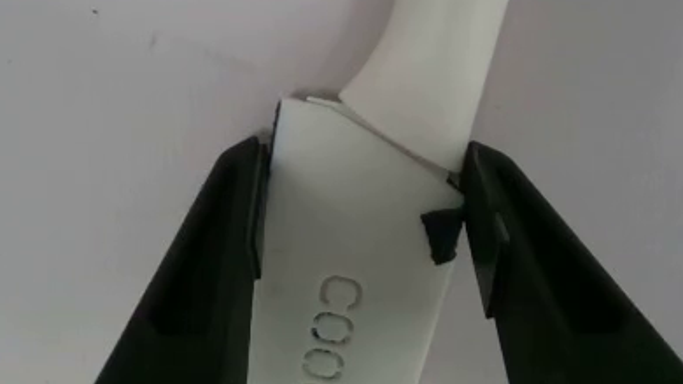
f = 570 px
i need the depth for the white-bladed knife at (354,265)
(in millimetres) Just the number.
122
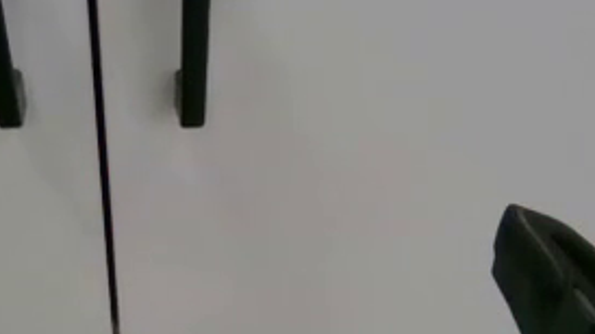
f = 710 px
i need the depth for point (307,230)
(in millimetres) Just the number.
405
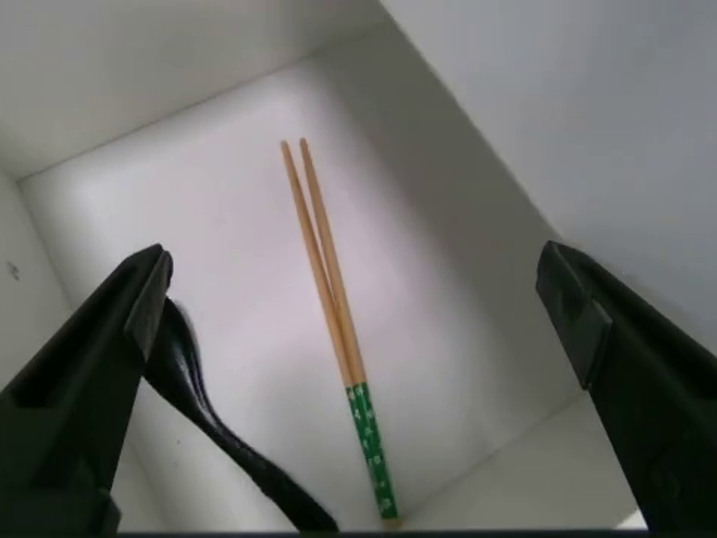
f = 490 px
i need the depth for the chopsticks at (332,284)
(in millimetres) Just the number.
273
